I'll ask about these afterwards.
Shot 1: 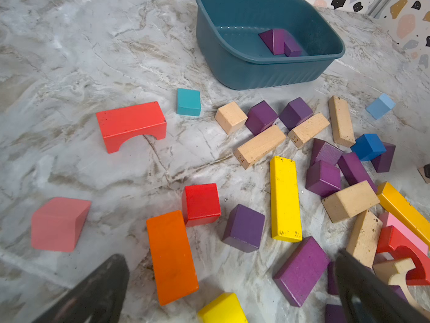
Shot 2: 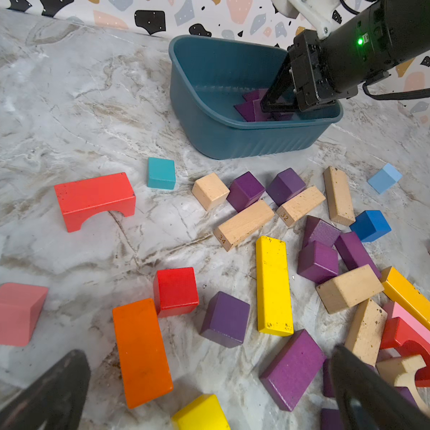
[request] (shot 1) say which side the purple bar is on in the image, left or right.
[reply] right
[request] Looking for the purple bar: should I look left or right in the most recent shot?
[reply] right
